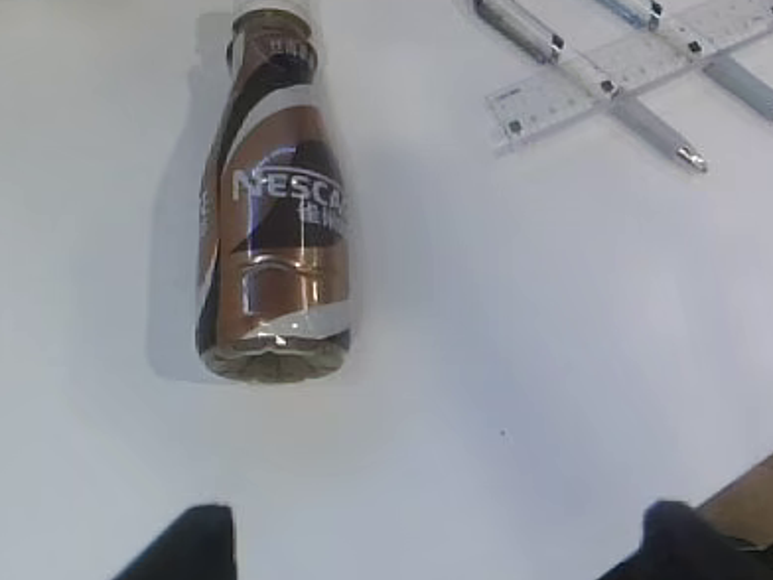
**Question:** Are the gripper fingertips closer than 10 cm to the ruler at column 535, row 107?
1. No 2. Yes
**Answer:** 1.

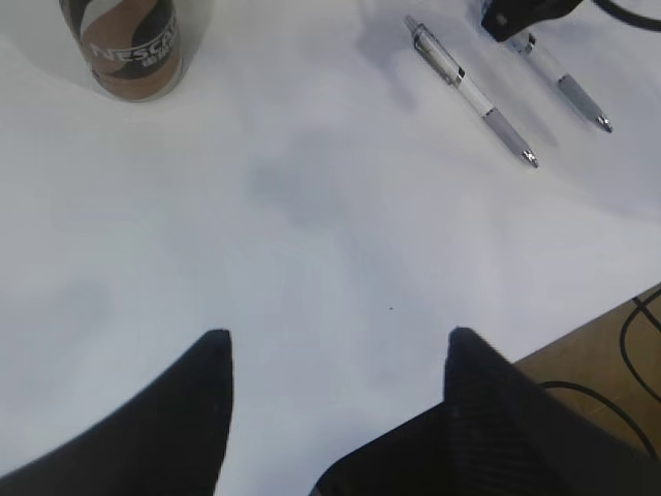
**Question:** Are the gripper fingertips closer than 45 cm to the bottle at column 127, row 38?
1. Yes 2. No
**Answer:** 1.

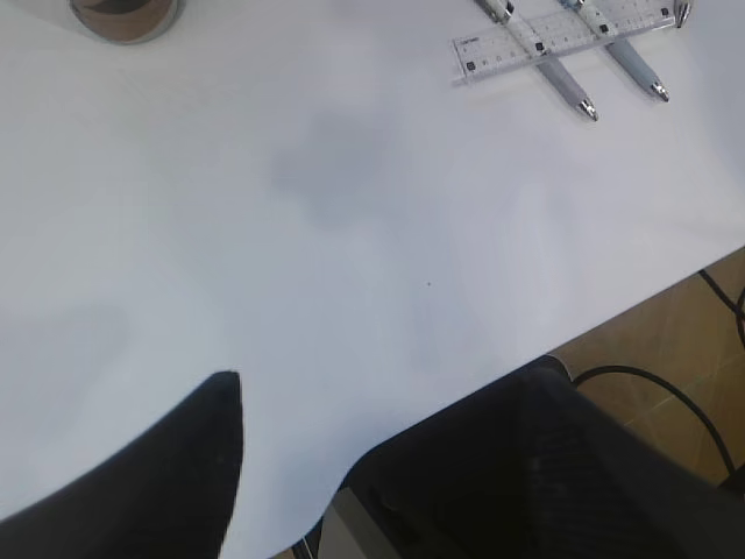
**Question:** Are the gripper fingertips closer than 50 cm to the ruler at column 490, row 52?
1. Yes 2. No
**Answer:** 1.

